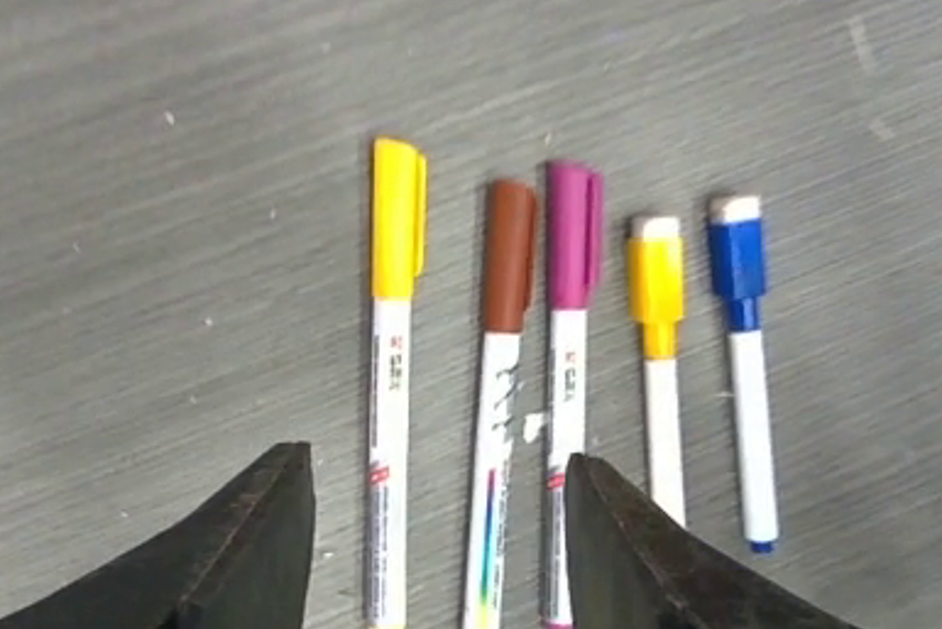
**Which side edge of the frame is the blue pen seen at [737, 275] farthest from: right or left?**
left

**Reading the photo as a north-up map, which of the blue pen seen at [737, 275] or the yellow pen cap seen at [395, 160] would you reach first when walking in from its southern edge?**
the blue pen

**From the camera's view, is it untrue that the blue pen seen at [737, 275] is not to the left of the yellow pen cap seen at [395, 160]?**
no

